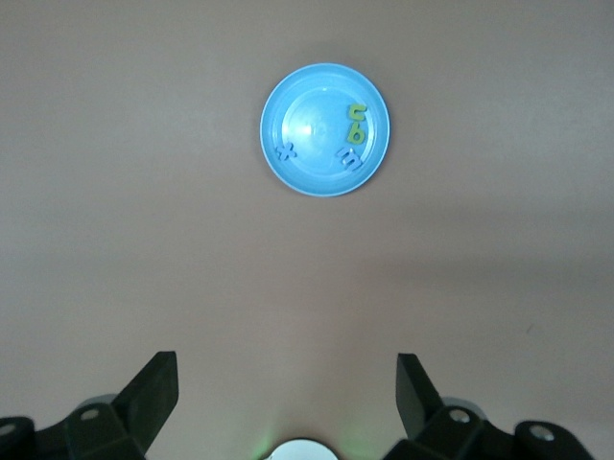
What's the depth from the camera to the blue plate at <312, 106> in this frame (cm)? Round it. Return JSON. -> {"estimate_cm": 58}
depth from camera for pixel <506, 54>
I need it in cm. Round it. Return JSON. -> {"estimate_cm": 55}
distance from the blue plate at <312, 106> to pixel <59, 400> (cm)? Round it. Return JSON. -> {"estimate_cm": 76}
